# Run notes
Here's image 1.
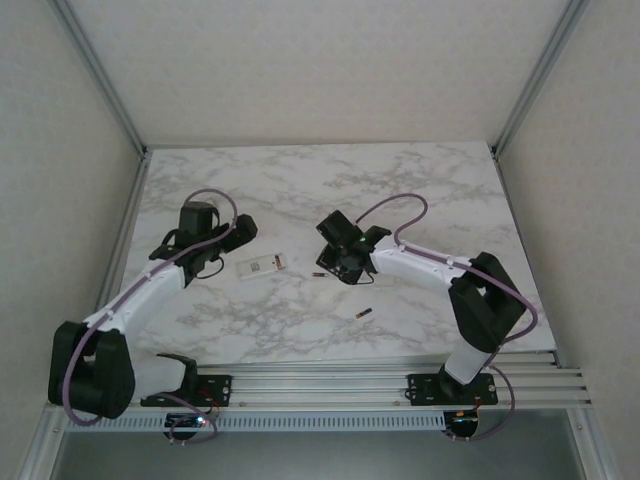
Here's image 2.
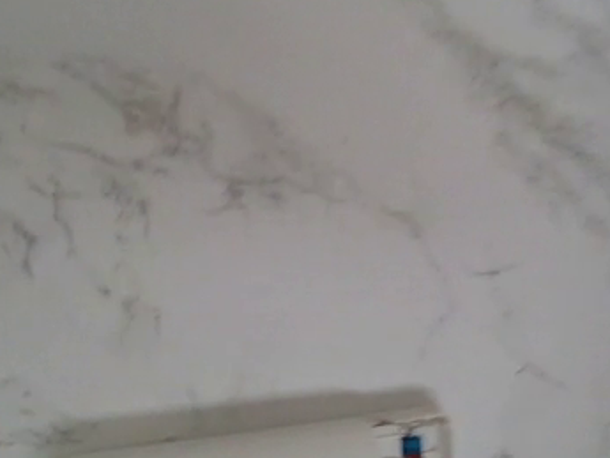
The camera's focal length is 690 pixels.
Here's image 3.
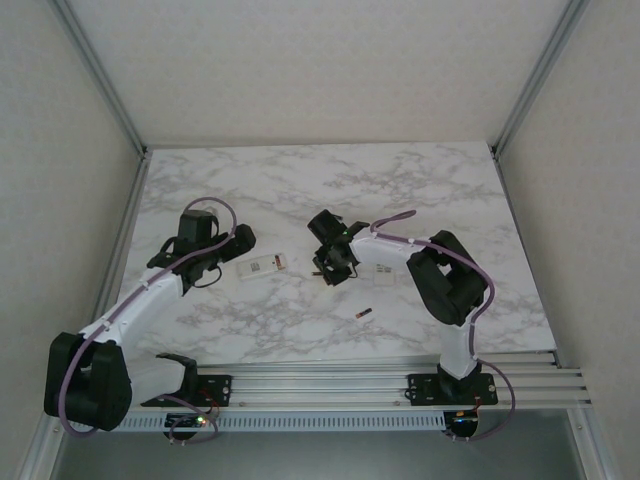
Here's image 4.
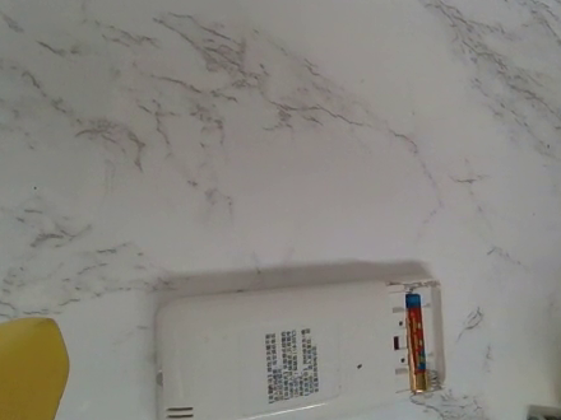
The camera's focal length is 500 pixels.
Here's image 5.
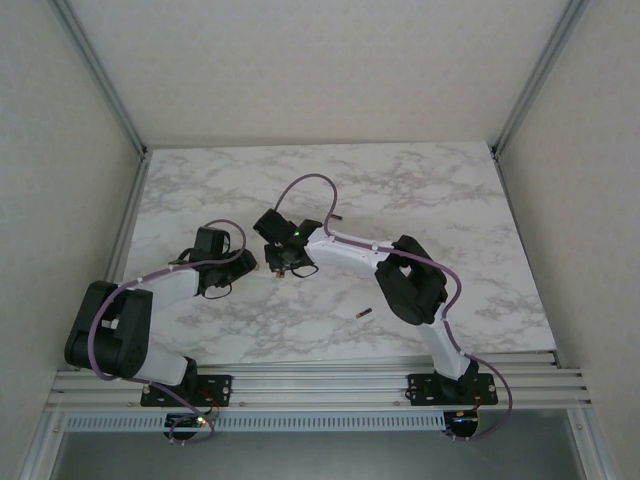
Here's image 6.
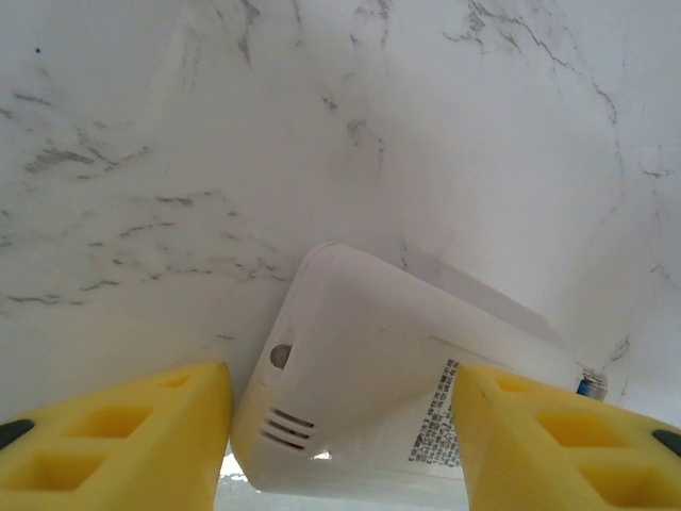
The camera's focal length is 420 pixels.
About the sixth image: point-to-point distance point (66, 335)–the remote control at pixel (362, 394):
59 millimeters
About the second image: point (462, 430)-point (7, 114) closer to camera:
point (7, 114)
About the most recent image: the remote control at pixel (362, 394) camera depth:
88 millimeters
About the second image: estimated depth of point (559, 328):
274 millimeters
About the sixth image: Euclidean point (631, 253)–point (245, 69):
159 millimeters
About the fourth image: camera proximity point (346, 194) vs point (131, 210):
point (131, 210)
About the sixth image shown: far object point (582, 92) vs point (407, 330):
point (582, 92)
